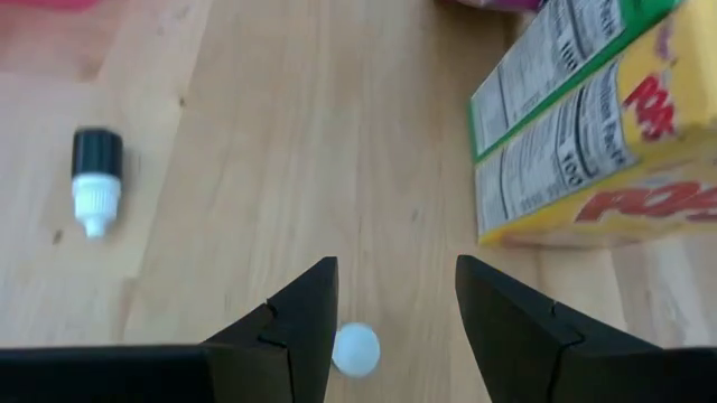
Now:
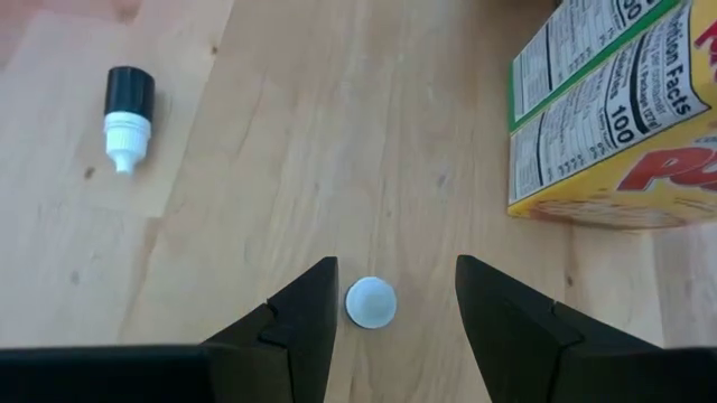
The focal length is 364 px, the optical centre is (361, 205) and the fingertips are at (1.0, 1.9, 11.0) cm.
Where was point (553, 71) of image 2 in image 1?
[509, 110]
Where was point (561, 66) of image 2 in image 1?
[515, 107]
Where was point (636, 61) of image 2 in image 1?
[578, 113]
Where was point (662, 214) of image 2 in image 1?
[617, 237]
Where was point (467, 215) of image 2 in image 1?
[441, 248]
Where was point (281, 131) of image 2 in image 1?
[254, 179]
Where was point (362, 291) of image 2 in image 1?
[346, 339]
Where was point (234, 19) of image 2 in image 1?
[200, 70]
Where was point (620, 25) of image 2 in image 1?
[561, 75]
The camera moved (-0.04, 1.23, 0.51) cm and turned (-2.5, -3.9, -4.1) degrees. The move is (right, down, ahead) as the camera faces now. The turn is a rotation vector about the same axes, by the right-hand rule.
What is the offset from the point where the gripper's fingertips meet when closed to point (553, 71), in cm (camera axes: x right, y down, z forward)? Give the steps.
Match in image 1: (509, 110)
Lens distortion: small
Without the rotation = (509, 110) rotated by (2.5, 3.9, 4.1) degrees = (548, 102)
Disparity in y = 102 - 71 = 31 px
Pixels from centre = 102 - 205 = -103 px
Depth = (focal length * move down - pixels from centre * move ahead) / disparity = (364 * 1.23 - (-103) * 0.51) / 31 = (447.72 - (-52.53)) / 31 = 500.25 / 31 = 16.1 cm
Right of the camera = (x - centre x) * depth / focal length = (553 - 361) * 16.1 / 364 = 8.5 cm
Down from the camera = (y - centre y) * depth / focal length = (71 - 205) * 16.1 / 364 = -5.9 cm
Offset = (right, down, depth) - fingertips = (8.5, -5.9, 16.1) - (1.0, 1.9, 11.0) = (7.5, -7.8, 5.1) cm
Between the fingers? no
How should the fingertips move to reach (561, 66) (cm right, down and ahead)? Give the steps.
Match in image 1: (515, 107)
Lens distortion: small
Without the rotation = (515, 107) rotated by (2.5, 3.9, 4.1) degrees = (555, 99)
Disparity in y = 99 - 66 = 33 px
Pixels from centre = 99 - 205 = -106 px
Depth = (focal length * move down - pixels from centre * move ahead) / disparity = (364 * 1.23 - (-106) * 0.51) / 33 = (447.72 - (-54.06)) / 33 = 501.78 / 33 = 15.2 cm
Right of the camera ≈ 8.5 cm
Down from the camera ≈ -5.9 cm
Offset = (right, down, depth) - fingertips = (8.5, -5.9, 15.2) - (1.0, 1.9, 11.0) = (7.5, -7.8, 4.2) cm
Between the fingers? no
